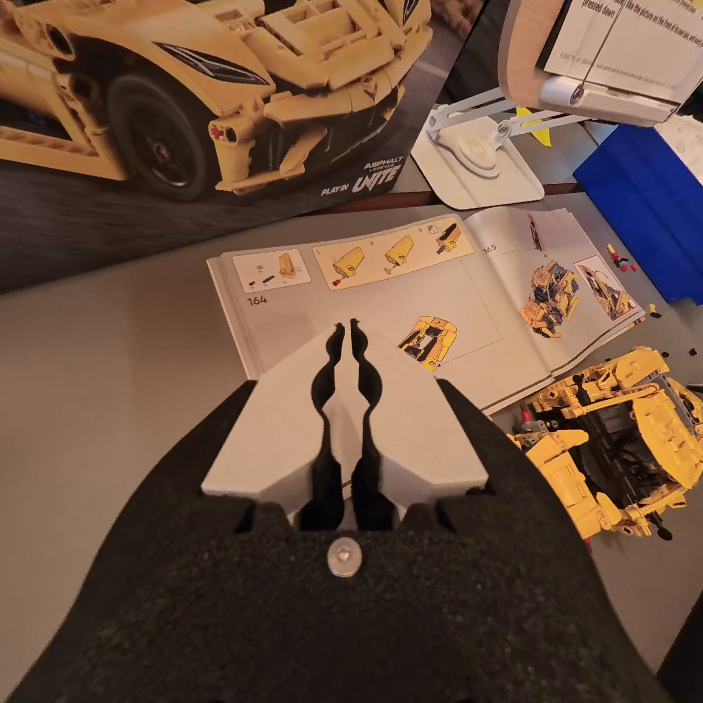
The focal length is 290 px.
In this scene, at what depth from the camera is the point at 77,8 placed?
3.96 inches

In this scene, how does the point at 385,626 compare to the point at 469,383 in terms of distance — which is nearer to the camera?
the point at 385,626

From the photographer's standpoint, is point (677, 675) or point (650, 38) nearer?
point (677, 675)

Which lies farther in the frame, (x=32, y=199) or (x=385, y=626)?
(x=32, y=199)

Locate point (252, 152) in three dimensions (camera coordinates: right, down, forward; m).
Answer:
(-0.062, -0.123, 0.183)

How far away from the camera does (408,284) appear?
0.881ft

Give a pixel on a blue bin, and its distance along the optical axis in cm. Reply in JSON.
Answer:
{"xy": [646, 212], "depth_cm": 44.6}

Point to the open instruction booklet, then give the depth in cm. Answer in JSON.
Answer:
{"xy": [380, 304], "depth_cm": 25.6}

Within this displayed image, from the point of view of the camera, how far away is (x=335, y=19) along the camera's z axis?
0.150 meters

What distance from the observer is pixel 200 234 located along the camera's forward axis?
0.213 m

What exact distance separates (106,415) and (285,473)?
15.8cm

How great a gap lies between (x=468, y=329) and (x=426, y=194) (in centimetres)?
18.5

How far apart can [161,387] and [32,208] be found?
105 mm

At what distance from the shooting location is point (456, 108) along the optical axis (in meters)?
0.336

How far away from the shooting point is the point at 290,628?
0.138 feet

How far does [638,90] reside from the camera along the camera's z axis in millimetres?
281

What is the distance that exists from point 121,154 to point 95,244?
0.059 m

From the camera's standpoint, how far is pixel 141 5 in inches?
4.27

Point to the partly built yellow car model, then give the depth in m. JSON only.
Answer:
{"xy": [608, 437], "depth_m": 0.243}

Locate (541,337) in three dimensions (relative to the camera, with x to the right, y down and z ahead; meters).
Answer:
(0.193, -0.014, 0.300)
